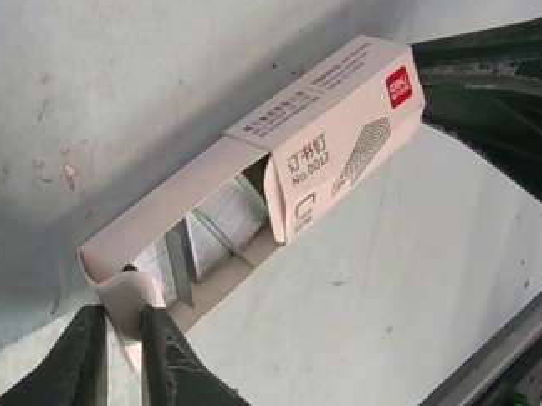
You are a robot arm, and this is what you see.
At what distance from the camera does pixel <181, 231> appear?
Approximately 15.4 cm.
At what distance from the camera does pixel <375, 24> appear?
Approximately 21.1 cm.
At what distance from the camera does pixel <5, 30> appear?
Approximately 11.5 cm.
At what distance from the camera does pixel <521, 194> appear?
Approximately 37.3 cm.
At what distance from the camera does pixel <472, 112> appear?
Approximately 20.0 cm.
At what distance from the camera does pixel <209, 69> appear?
Approximately 16.1 cm.
